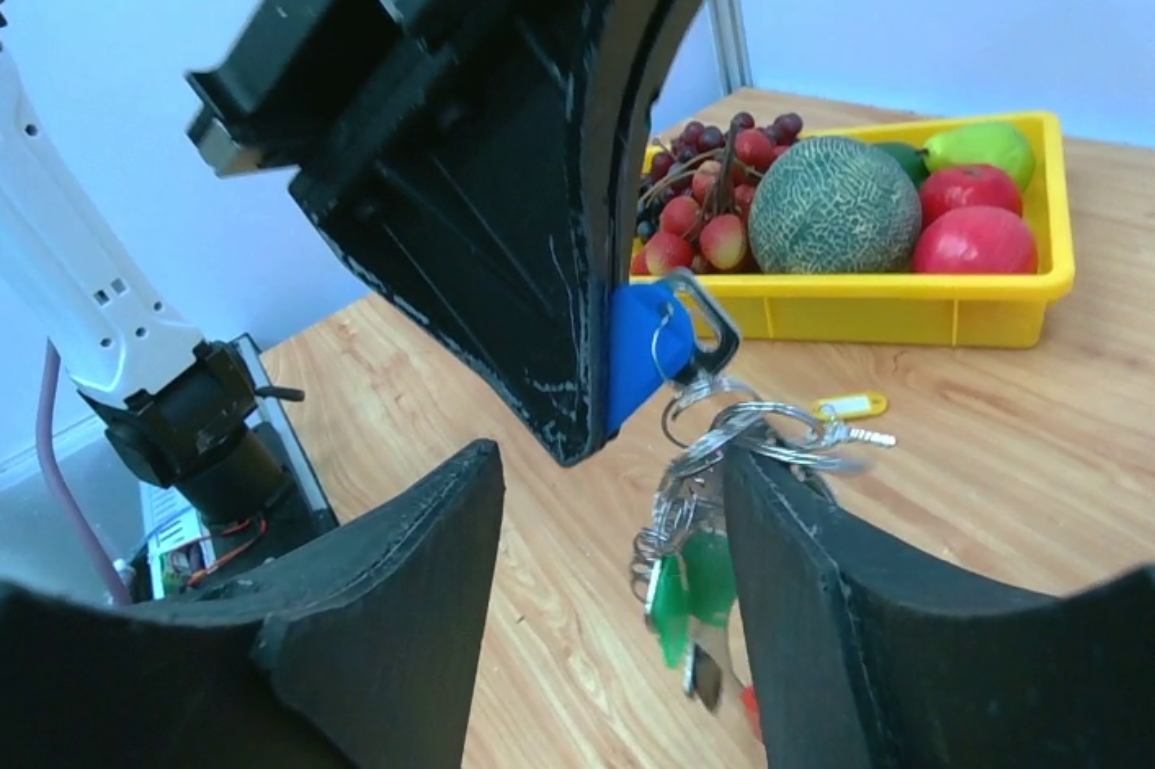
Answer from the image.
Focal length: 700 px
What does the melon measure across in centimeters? 11.1 cm, roughly.
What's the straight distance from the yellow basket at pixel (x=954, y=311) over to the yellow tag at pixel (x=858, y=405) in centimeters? Close to 8.5 cm.
